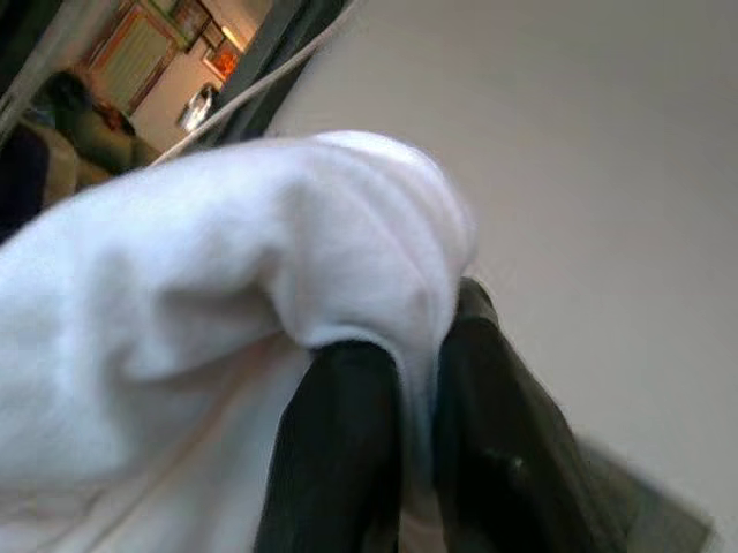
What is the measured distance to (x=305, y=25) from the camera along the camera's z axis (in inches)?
32.23

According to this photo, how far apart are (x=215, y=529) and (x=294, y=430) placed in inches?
1.77

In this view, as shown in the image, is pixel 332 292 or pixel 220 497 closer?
pixel 332 292

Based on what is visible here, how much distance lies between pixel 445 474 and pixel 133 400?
0.152ft

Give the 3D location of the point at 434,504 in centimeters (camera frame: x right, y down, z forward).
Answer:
(1.1, 3.7, 7.4)

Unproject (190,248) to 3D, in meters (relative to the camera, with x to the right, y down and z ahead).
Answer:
(-0.024, -0.003, 0.064)

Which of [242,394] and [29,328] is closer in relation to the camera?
[29,328]

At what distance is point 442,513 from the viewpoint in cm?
6.9

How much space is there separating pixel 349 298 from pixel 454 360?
0.02 m

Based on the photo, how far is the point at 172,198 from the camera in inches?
2.65

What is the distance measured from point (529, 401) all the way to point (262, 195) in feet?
0.15

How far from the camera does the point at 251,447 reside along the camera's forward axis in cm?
9.0

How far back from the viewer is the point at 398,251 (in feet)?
0.23

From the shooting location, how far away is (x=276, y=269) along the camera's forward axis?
68mm

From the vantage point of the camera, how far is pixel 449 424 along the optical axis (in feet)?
0.21

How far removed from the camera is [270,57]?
81.8 centimetres

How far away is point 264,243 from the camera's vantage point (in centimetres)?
6.7

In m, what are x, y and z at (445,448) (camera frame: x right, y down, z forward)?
(0.011, 0.025, 0.066)

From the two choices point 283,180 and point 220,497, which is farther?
point 220,497
